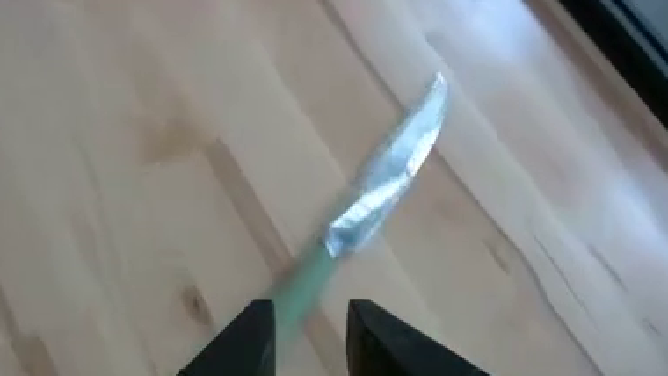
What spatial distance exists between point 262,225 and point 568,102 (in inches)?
7.40

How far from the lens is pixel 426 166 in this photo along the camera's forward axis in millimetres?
293

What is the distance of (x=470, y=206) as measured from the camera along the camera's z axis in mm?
289

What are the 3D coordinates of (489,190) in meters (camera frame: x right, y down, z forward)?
(0.076, 0.002, 0.296)

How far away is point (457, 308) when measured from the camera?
263 mm

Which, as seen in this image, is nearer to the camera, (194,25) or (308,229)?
(308,229)

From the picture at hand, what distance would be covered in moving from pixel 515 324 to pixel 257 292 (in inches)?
4.67

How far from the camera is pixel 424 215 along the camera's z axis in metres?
0.280

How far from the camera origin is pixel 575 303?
0.280m

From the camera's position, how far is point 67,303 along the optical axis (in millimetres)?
220

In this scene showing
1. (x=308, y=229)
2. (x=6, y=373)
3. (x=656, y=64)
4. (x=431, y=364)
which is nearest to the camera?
(x=431, y=364)

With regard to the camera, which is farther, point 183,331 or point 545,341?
point 545,341

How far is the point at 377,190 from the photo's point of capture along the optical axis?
0.279 m

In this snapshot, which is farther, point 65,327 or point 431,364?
point 65,327

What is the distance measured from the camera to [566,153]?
1.045ft

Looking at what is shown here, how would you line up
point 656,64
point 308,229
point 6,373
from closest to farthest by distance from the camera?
point 6,373 < point 308,229 < point 656,64

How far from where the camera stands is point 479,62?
1.088 feet

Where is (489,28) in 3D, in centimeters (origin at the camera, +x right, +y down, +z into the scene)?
(8.6, -8.9, 34.4)

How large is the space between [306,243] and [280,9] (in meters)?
0.133

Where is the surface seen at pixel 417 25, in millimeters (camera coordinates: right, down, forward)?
(45, -89, 333)

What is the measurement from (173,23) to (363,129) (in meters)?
0.111

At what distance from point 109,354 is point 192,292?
41 millimetres

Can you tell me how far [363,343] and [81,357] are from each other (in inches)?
6.40
